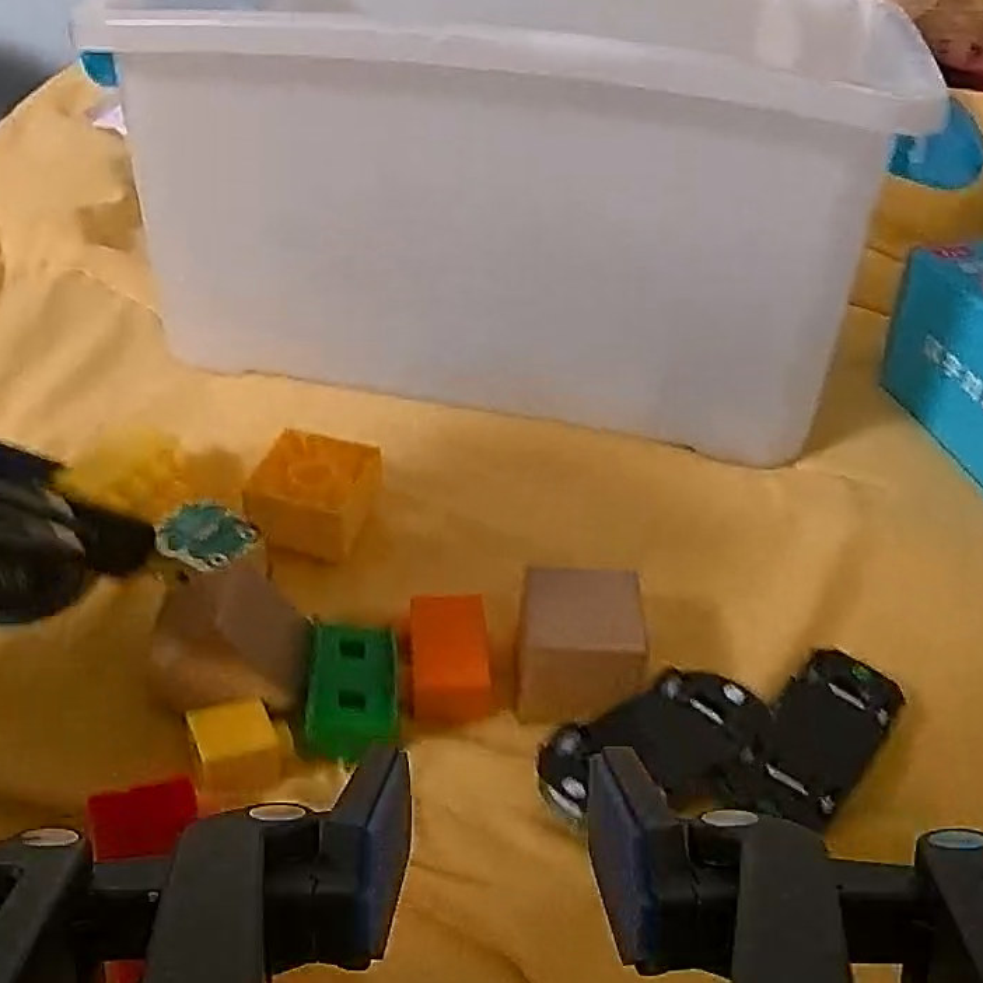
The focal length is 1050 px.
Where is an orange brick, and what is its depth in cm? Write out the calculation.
Location: (450, 658)
Opposite edges: (440, 596), (455, 726)
Apparent size = √((455 − 440)² + (726 − 596)²) = 131 px
Physical size ≈ 3.5 cm
Depth = focal length × physical size / apparent size = 1050 × 3.5 / 131 = 28.1 cm
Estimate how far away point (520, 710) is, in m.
0.262
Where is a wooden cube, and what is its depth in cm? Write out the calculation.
Location: (579, 637)
Opposite edges: (517, 646), (649, 650)
Apparent size = √((649 − 517)² + (650 − 646)²) = 132 px
Physical size ≈ 3.2 cm
Depth = focal length × physical size / apparent size = 1050 × 3.2 / 132 = 25.5 cm
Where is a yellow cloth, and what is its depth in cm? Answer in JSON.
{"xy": [933, 651], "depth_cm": 28.2}
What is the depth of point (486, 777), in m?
0.249
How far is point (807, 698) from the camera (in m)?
0.256
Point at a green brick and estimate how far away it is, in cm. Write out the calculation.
Location: (352, 686)
Opposite edges: (308, 690), (397, 695)
Apparent size = √((397 − 308)² + (695 − 690)²) = 89 px
Physical size ≈ 2.2 cm
Depth = focal length × physical size / apparent size = 1050 × 2.2 / 89 = 26.0 cm
